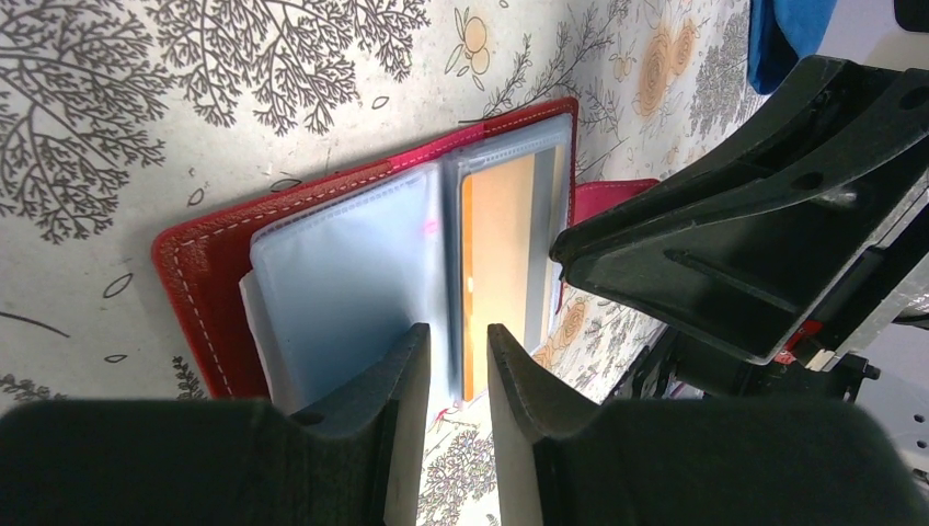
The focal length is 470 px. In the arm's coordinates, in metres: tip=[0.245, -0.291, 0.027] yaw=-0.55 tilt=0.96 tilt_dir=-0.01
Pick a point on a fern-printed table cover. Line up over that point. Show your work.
Fern-printed table cover: pixel (185, 104)
Where the gripper would land: (437, 317)
Offset right in the picture ≈ -0.060 m
Offset up in the picture ≈ 0.071 m
Picture right, in the arm's axes = (cos(yaw), sin(yaw)) = (cos(-0.55), sin(-0.55)) = (0.853, -0.523)
Picture up, in the arm's axes = (-sin(yaw), cos(yaw)) = (0.523, 0.853)
Move = offset right × picture right + offset up × picture up = -0.060 × (0.853, -0.523) + 0.071 × (0.523, 0.853) = (-0.014, 0.092) m
Target = tip + move = (0.245, -0.291) + (-0.014, 0.092) = (0.231, -0.199) m
Distance to move = √((-0.014)² + 0.092²) = 0.093 m
Lined up before moving (within 0.02 m)? 0.093 ≥ 0.02, so no
